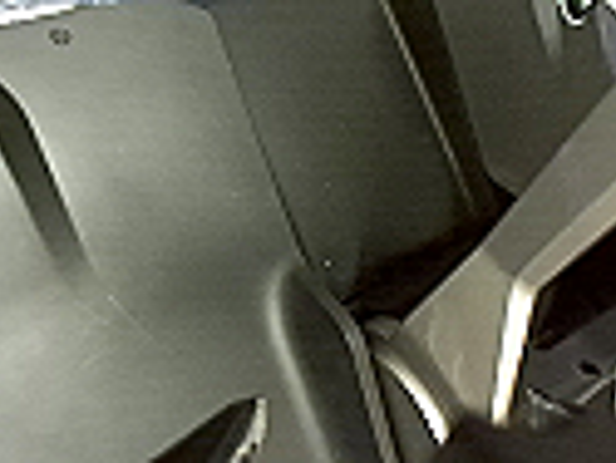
The depth of point <243, 386> is 28.8 centimetres.
Along the camera's viewing axis, point <258, 194> is 30.5 centimetres out.
The distance from the camera to point <204, 155> is 29.1 centimetres.
The estimated depth of point <544, 96> from the camera is 44.2 centimetres.
As far as I can tell, point <91, 125> is 26.2 centimetres from the camera.
